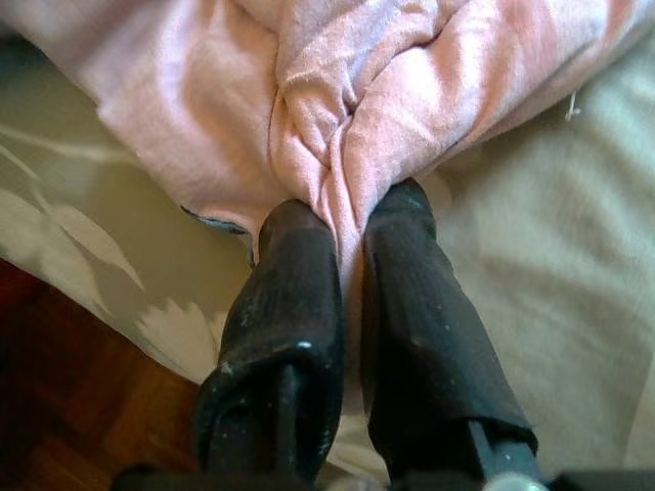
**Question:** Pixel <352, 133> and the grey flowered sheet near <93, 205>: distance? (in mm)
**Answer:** 83

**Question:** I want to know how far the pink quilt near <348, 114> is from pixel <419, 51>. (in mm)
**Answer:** 20

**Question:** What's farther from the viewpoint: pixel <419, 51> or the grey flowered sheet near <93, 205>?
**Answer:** grey flowered sheet near <93, 205>

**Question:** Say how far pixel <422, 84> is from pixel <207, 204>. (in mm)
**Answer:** 59

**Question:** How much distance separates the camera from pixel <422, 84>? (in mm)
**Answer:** 82

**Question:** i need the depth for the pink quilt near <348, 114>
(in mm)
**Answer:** 86

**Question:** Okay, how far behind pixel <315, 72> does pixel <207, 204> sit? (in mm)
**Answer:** 21

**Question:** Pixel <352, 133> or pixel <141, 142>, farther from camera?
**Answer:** pixel <141, 142>

